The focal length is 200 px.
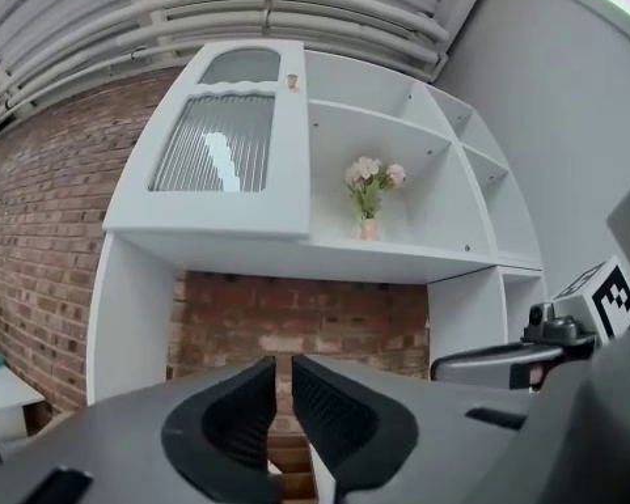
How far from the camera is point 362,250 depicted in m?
0.28

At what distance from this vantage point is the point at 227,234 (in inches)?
8.88

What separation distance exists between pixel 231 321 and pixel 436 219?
2.037 ft

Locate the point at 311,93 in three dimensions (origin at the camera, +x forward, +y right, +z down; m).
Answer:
(0.591, 0.006, -0.550)

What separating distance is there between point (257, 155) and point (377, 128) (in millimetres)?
318

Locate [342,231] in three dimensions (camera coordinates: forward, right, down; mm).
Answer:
(558, 77, -59)

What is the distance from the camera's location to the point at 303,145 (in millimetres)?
280

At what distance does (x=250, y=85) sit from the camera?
1.034 feet

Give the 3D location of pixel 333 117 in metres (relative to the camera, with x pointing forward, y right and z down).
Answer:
(0.398, 0.049, -0.298)

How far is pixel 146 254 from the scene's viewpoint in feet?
0.91

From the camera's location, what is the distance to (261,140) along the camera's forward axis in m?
0.28

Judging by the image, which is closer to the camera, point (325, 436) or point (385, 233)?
point (325, 436)

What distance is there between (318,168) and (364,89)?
1.189ft

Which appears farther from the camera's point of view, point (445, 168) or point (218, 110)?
point (445, 168)

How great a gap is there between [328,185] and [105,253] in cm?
56.6

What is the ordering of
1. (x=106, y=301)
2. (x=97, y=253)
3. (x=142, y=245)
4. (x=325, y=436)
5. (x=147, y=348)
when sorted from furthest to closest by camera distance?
1. (x=97, y=253)
2. (x=147, y=348)
3. (x=142, y=245)
4. (x=106, y=301)
5. (x=325, y=436)

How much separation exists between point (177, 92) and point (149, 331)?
502 mm

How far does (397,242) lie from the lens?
0.59 meters

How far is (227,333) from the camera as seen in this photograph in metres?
0.46

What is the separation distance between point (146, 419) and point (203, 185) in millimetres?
276

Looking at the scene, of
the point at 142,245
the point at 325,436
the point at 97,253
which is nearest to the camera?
the point at 325,436

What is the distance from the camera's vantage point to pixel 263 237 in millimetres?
236

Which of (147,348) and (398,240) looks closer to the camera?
(147,348)
